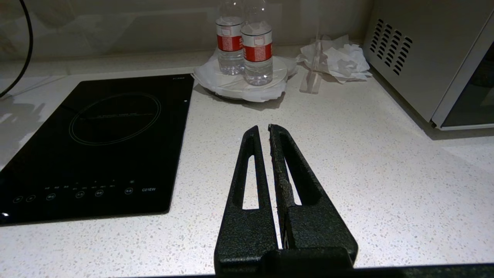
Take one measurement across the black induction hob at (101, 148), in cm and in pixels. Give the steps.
Real size ~ 30.7 cm
Edges: (16, 155), (181, 142)
Size in the image = sqrt((181 - 16)**2 + (155 - 142)**2) = 166 px
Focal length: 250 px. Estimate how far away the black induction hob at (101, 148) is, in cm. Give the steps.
Depth = focal length * real size / size in the image = 250 * 30.7 / 166 = 46.2 cm
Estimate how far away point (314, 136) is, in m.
0.47
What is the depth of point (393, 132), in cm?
47.5
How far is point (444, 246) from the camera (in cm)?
31.1
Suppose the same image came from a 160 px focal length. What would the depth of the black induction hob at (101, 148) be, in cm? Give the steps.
Depth = focal length * real size / size in the image = 160 * 30.7 / 166 = 29.6 cm
